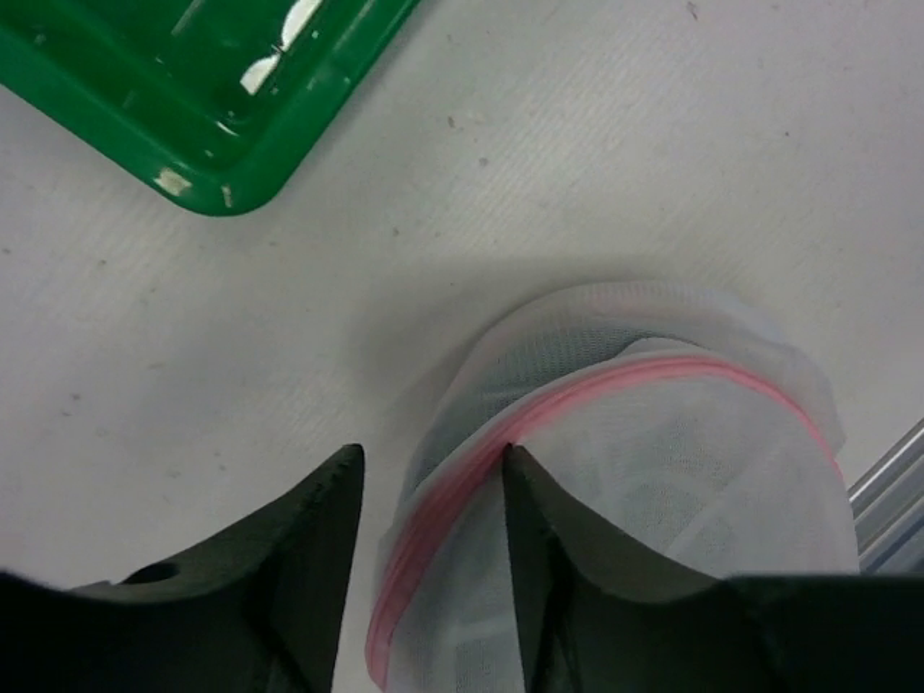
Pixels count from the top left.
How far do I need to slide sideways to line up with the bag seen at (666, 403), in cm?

Right: 6.4 centimetres.

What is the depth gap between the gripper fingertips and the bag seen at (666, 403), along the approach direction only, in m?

0.015 metres.

